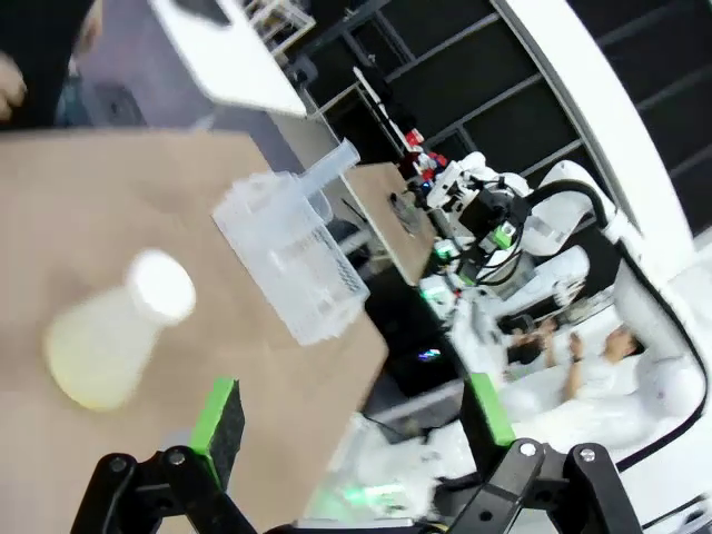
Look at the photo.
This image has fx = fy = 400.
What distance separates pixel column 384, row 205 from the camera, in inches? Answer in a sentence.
From the viewpoint of this photo, pixel column 384, row 205 is 77.4 in away.

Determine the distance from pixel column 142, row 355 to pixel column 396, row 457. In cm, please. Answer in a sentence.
The vector from pixel column 142, row 355 to pixel column 396, row 457 has a length of 62.7 cm.

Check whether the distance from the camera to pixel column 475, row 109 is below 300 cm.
nope

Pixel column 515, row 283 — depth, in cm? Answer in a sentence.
The distance between the lens and pixel column 515, row 283 is 270.2 cm.

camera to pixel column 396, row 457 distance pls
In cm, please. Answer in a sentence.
From the lens, pixel column 396, row 457 is about 77.2 cm away.

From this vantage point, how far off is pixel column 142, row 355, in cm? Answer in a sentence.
Pixel column 142, row 355 appears at a camera distance of 29.6 cm.

